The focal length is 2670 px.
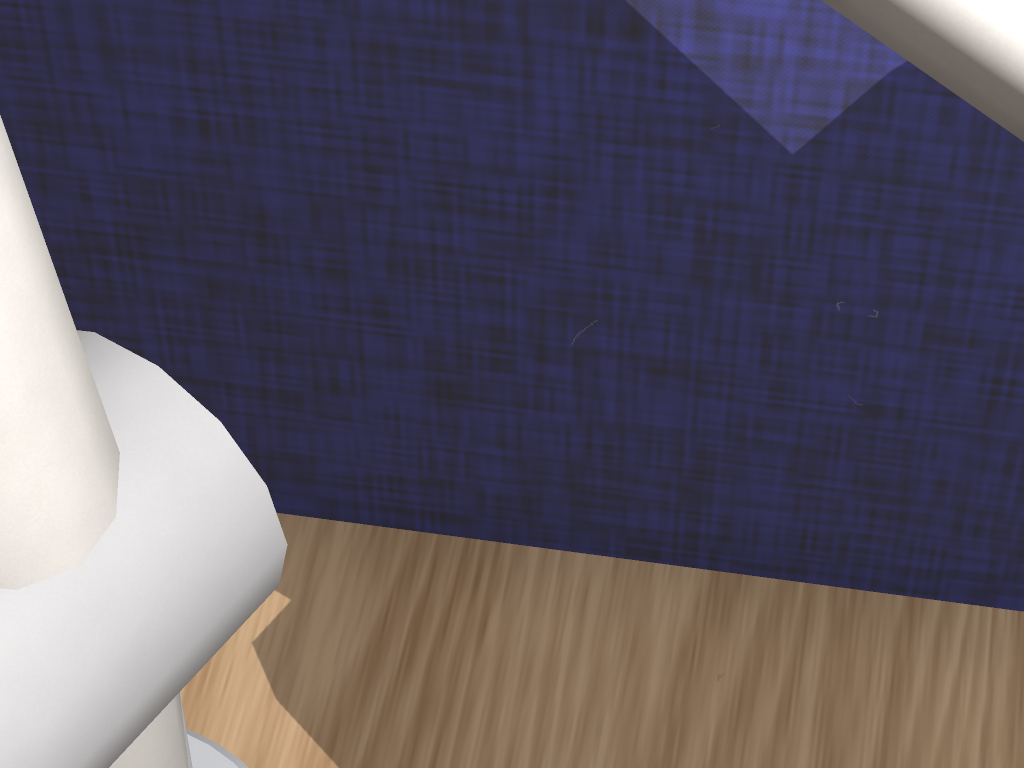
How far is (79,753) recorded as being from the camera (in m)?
0.712

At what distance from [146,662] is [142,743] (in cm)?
5.1

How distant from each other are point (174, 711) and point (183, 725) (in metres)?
0.030

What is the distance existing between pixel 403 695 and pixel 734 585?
13.1cm

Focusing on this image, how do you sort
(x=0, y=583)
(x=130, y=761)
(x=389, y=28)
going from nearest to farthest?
(x=0, y=583)
(x=130, y=761)
(x=389, y=28)

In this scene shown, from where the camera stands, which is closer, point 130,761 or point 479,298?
point 130,761

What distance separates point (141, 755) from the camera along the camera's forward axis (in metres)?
0.771

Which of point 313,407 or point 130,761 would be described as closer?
point 130,761

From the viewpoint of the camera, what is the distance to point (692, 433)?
0.941m

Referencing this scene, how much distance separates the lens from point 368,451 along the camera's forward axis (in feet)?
3.211

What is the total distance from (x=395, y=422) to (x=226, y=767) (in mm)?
144

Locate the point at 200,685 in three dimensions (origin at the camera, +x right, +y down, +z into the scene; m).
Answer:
(-0.112, 0.109, 0.962)

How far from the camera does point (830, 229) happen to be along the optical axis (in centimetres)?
85.6

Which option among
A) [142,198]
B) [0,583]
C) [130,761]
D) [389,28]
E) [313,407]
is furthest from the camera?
[313,407]

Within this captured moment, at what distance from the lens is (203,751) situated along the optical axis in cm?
90.1

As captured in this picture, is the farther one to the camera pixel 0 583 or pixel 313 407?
pixel 313 407

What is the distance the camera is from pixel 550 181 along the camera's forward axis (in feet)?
2.826

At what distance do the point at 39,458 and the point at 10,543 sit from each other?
2.5cm

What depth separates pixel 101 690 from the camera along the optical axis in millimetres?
713

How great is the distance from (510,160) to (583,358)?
0.093 metres

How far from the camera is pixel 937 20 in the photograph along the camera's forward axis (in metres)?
0.408

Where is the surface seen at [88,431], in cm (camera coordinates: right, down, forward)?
(-11.1, 1.2, 69.9)

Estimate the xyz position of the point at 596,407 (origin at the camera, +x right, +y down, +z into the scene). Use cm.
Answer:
(3.0, 0.8, 93.9)
